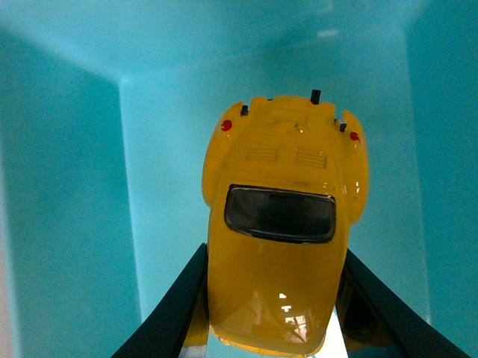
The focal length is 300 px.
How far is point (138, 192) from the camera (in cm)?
24.3
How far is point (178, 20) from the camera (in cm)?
16.4
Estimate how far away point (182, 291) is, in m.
0.071
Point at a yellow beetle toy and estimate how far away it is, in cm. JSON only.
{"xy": [280, 247], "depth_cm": 7.1}
